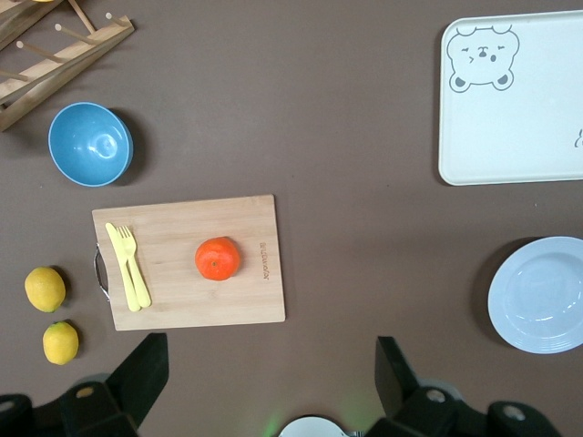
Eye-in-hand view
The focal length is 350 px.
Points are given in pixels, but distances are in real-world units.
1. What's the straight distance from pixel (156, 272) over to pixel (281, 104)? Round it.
roughly 38 centimetres
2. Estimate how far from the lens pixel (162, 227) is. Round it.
roughly 63 centimetres
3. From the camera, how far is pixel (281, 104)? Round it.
roughly 60 centimetres
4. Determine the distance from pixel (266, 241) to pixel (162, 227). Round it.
roughly 19 centimetres
